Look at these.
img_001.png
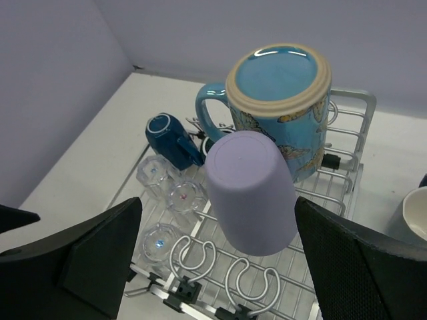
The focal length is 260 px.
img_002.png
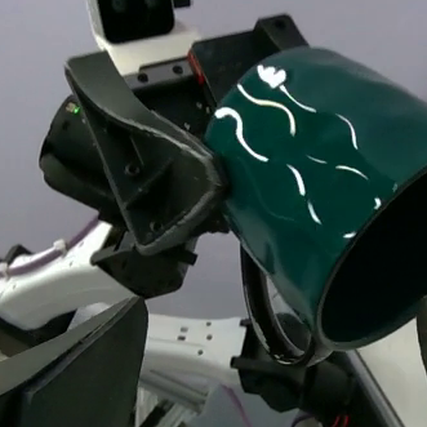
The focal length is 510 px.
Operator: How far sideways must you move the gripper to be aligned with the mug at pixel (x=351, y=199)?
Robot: 20 millimeters to the right.
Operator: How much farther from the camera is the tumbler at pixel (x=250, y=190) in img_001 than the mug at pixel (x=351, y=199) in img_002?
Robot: 26 millimeters.
